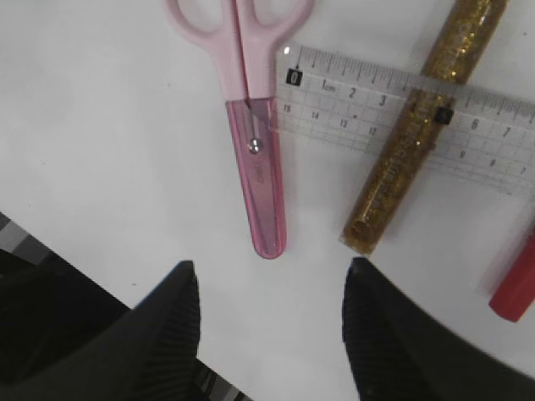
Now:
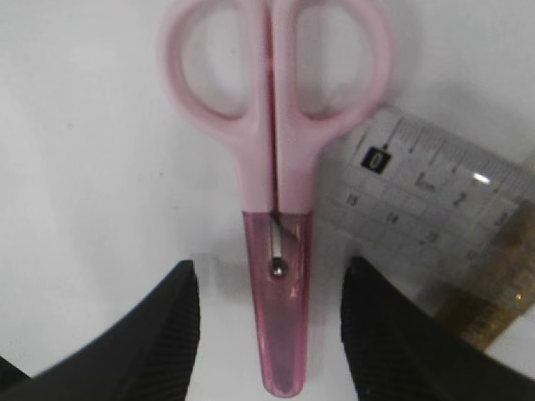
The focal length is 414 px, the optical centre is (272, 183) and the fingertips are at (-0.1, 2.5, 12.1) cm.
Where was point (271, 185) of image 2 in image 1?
[242, 77]
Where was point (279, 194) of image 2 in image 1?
[248, 84]
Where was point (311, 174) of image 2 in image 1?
[268, 65]
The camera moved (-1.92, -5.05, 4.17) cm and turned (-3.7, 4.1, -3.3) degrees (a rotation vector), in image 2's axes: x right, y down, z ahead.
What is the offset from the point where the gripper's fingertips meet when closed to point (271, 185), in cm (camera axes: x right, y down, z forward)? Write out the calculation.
In image 1: (242, 77)
Lens distortion: small
Without the rotation = (242, 77) rotated by (3.7, -4.1, 3.3) degrees = (218, 45)
Shift in y = 45 - 185 = -140 px
Pixels from centre = 45 - 183 = -138 px
Depth = (focal length * move down - pixels from centre * move ahead) / shift = (414 * (-5.05) - (-138) * 4.17) / (-140) = (-2090.7 - (-575.46)) / (-140) = -1515.24 / (-140) = 10.8 cm
Right of the camera = (x - centre x) * depth / focal length = (271 - 272) * 10.8 / 414 = 0.0 cm
Down from the camera = (y - centre y) * depth / focal length = (185 - 183) * 10.8 / 414 = 0.1 cm
Offset = (right, down, depth) - fingertips = (0.0, 0.1, 10.8) - (-0.1, 2.5, 12.1) = (0.1, -2.4, -1.3) cm
Between the fingers? no
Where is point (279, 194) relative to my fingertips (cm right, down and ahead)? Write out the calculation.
In image 1: (248, 84)
Lens distortion: small
Without the rotation = (248, 84) rotated by (3.7, -4.1, 3.3) degrees = (224, 52)
Shift in y = 52 - 194 = -142 px
Pixels from centre = 52 - 183 = -131 px
Depth = (focal length * move down - pixels from centre * move ahead) / shift = (414 * (-5.05) - (-131) * 4.17) / (-142) = (-2090.7 - (-546.27)) / (-142) = -1544.43 / (-142) = 10.9 cm
Right of the camera = (x - centre x) * depth / focal length = (279 - 272) * 10.9 / 414 = 0.2 cm
Down from the camera = (y - centre y) * depth / focal length = (194 - 183) * 10.9 / 414 = 0.3 cm
Offset = (right, down, depth) - fingertips = (0.2, 0.3, 10.9) - (-0.1, 2.5, 12.1) = (0.3, -2.2, -1.2) cm
Between the fingers? no
